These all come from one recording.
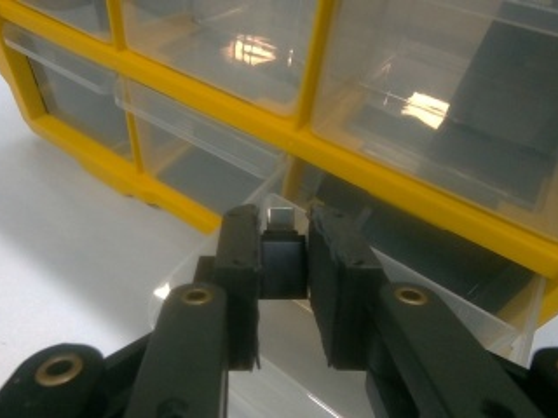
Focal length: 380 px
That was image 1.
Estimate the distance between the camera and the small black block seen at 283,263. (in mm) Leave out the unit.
88
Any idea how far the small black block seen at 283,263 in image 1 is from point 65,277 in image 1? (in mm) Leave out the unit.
212
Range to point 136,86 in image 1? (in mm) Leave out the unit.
219
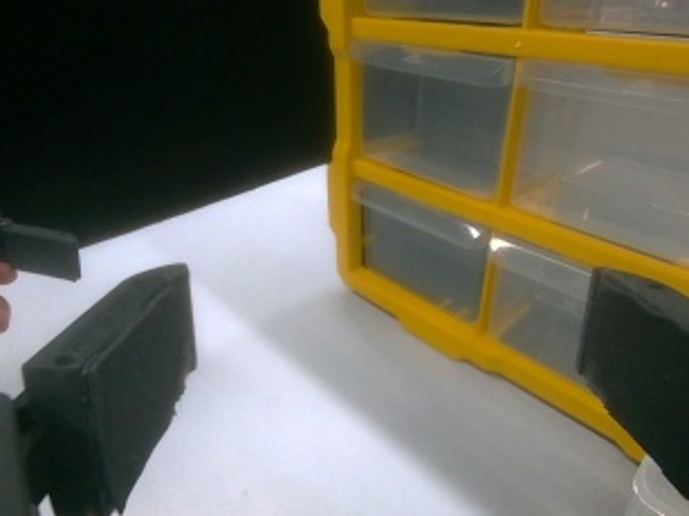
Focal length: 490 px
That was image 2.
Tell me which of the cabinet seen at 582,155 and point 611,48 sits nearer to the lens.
point 611,48
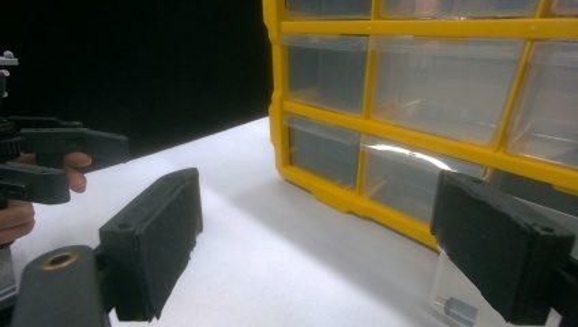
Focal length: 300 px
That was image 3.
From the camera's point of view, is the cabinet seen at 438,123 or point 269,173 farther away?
point 269,173
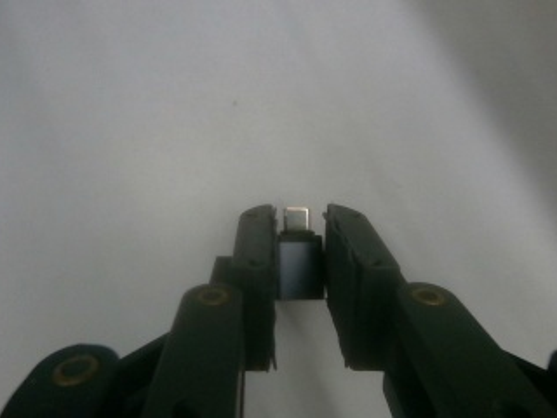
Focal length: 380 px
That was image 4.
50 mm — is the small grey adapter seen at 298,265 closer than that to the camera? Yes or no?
no
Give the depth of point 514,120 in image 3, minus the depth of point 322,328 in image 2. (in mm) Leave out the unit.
-162
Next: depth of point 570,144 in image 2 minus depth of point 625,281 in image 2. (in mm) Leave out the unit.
161
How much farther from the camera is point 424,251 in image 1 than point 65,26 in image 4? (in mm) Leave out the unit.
54
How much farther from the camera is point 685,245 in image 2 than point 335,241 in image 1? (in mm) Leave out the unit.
143
